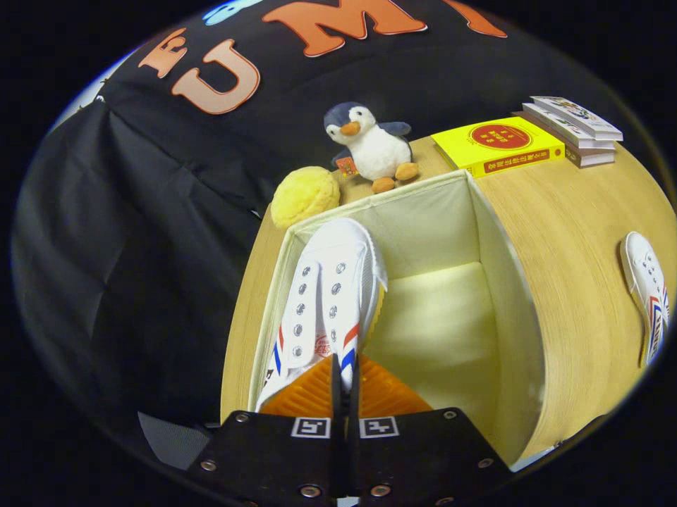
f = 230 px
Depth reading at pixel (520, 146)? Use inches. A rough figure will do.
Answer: 12 inches
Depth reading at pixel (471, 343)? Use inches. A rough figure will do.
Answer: 9 inches
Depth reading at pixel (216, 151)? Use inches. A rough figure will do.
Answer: 28 inches
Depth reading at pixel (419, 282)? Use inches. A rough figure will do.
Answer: 12 inches
